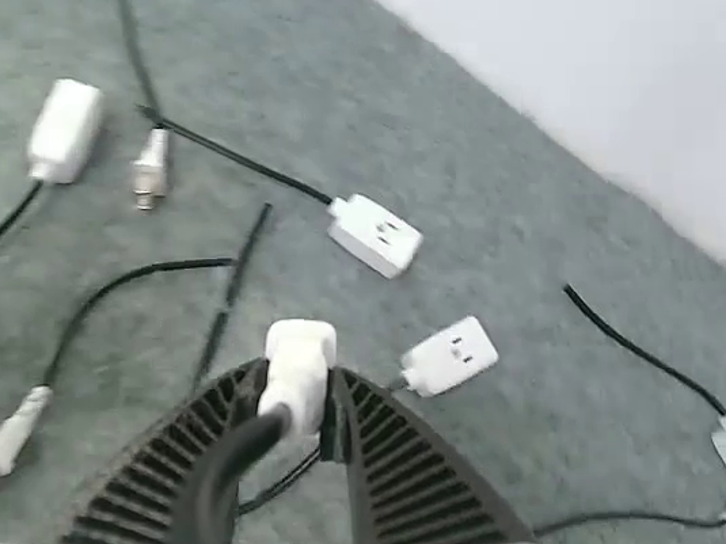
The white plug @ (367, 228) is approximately 3.3 centimeters in width.
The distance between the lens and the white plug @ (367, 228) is 36.1 centimeters.
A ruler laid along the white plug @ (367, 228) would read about 5.8 centimeters.
